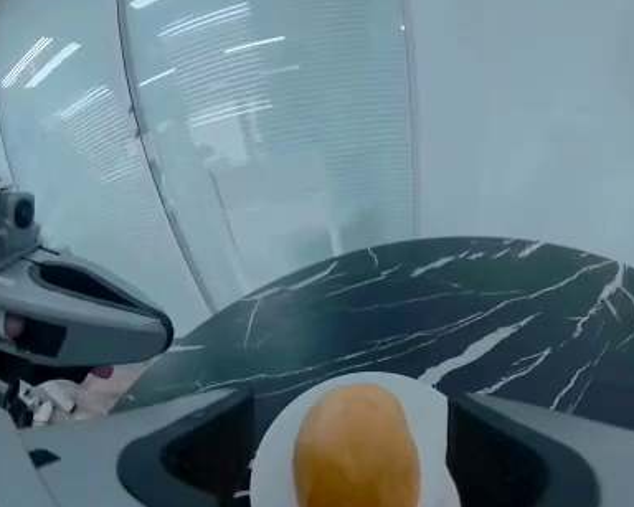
Prompt: Now determine: the point at (398,230) or the point at (393,139), which is farther from the camera?
Response: point at (398,230)

Prompt: Estimate how far from the lens the point at (385,385) is. Answer in mm. No need to be exact. Leave out the unit.
Response: 175

Prompt: Distance of the point at (476,334) from the lens? Answer in mm. No need to be exact. Leave out the unit.
Response: 206

Prompt: How far would I have to move to get from the point at (398,230) to the point at (167,68) in a straight line? Answer in mm. No need to be exact. Leave out the unit.
Response: 1177

Prompt: Pick the farther one: the point at (167,68) or the point at (279,377).
Response: point at (167,68)

Prompt: At what distance from the camera does the point at (312,383) appear? Answer in mm. No need to be exact. Leave out the unit.
Response: 202

